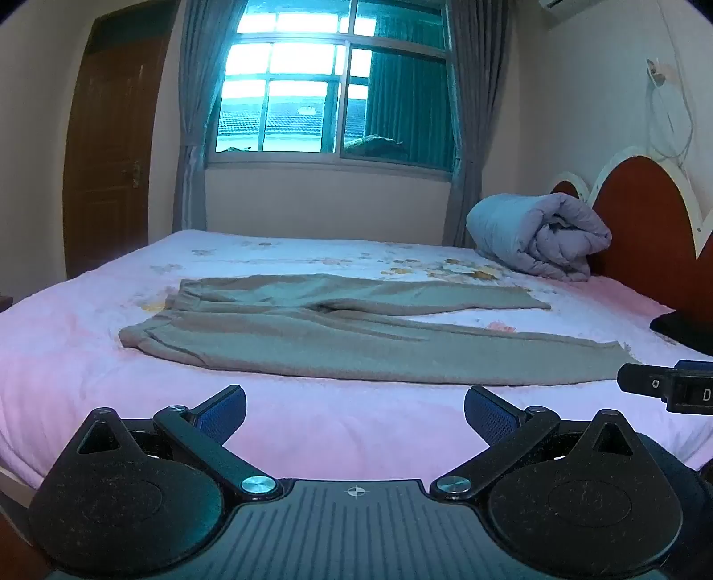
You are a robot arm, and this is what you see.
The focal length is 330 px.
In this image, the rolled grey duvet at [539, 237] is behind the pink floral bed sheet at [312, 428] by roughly 0.8 m.
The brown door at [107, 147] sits 1.6 m from the camera.
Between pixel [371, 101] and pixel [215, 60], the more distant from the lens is pixel [371, 101].
